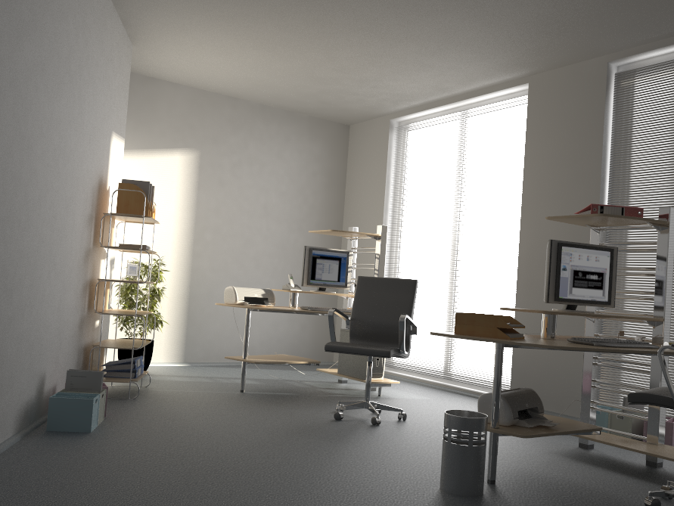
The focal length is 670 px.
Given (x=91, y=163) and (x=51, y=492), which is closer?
(x=51, y=492)

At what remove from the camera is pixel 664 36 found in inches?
199

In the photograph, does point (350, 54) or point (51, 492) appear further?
point (350, 54)

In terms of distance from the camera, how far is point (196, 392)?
5.52 meters

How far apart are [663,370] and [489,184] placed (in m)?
3.86

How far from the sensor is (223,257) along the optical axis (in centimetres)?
746

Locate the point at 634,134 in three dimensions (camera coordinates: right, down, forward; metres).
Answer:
(2.34, -0.94, 5.30)

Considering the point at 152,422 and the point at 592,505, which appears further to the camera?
the point at 152,422

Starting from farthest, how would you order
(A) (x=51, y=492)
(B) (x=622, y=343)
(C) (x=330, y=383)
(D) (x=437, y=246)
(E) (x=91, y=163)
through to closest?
(D) (x=437, y=246), (C) (x=330, y=383), (E) (x=91, y=163), (B) (x=622, y=343), (A) (x=51, y=492)

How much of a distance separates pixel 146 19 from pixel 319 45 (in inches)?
56.0

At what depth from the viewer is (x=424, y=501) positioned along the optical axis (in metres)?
3.00

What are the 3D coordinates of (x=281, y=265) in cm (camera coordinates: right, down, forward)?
(-65, 14, 788)

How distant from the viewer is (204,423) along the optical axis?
4.32 m

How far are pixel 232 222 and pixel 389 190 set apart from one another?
184 cm

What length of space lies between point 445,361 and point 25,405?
13.7 ft

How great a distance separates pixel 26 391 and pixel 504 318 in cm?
269

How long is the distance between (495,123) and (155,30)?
3.25 meters

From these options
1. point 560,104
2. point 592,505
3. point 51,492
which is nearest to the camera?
point 51,492

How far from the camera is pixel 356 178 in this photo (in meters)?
8.23

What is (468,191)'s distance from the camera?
6.90m

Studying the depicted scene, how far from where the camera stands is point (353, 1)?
15.8 feet

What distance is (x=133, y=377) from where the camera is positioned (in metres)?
5.15

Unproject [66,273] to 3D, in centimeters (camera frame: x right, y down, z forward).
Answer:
(-177, 13, 442)
